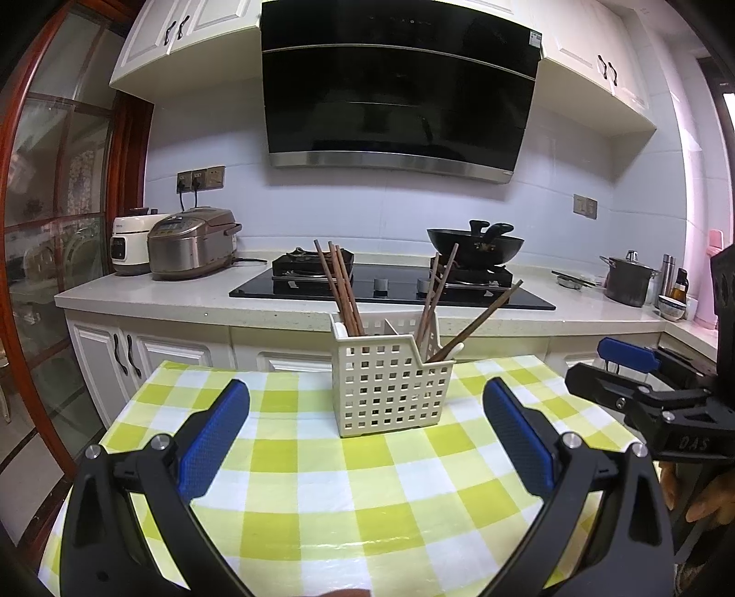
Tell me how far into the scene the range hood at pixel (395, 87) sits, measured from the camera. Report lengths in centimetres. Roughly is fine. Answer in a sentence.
The range from the camera to the range hood at pixel (395, 87) is 70 centimetres.
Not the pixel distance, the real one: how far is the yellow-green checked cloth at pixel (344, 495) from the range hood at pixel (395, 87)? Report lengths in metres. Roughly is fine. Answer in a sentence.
In the real scene, the yellow-green checked cloth at pixel (344, 495) and the range hood at pixel (395, 87) are separated by 1.00 metres, point to point.
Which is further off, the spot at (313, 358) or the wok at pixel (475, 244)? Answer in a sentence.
Between the spot at (313, 358) and the wok at pixel (475, 244), the one lying at greater depth is the wok at pixel (475, 244).
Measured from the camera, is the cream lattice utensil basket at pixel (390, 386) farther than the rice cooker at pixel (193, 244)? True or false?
false
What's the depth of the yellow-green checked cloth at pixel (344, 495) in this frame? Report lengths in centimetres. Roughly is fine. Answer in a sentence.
Seen from the camera, the yellow-green checked cloth at pixel (344, 495) lies at a depth of 25 centimetres.
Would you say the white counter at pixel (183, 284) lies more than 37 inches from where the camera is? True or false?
false
